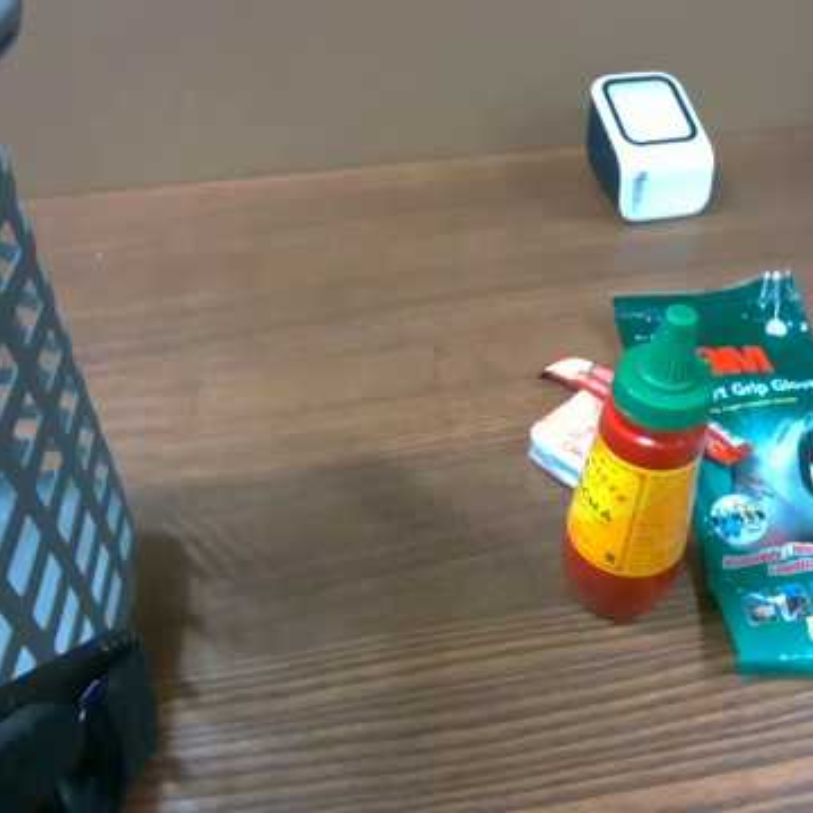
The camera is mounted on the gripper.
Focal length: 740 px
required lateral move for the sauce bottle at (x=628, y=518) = right
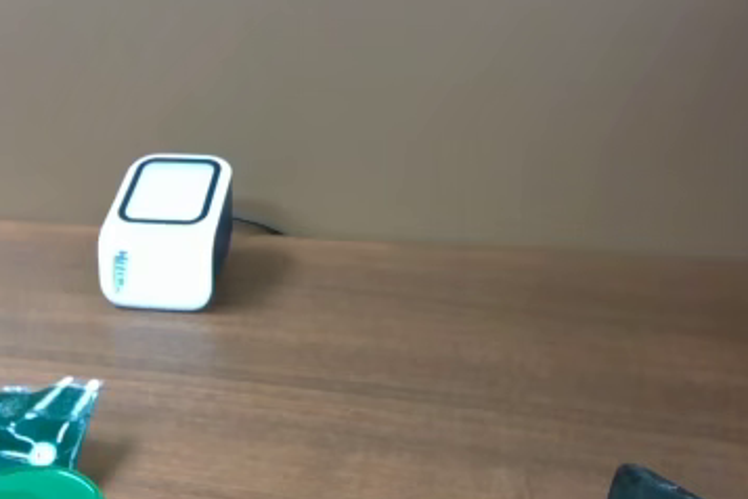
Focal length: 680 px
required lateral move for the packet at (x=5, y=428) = left
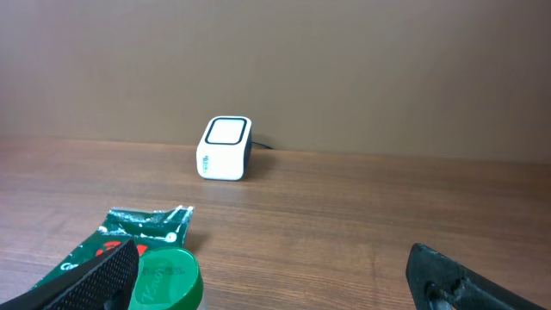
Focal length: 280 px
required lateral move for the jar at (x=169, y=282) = left
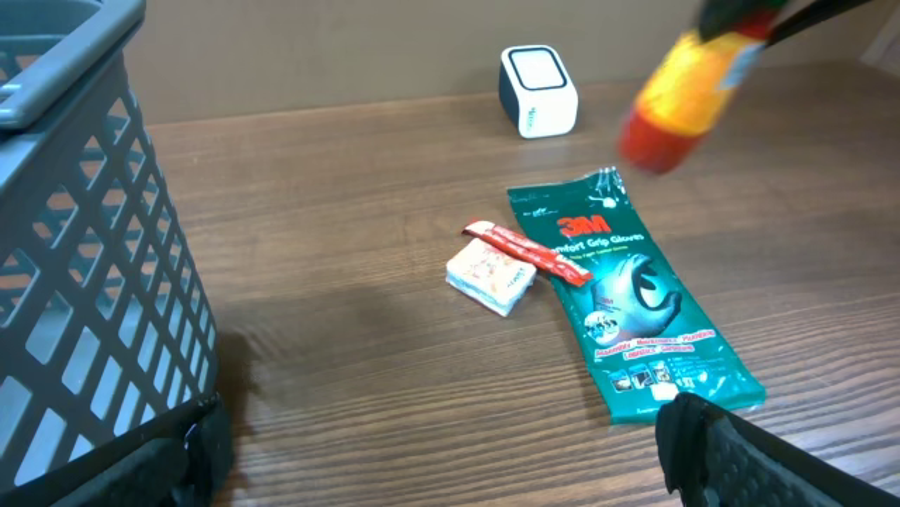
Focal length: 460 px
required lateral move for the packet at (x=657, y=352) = right
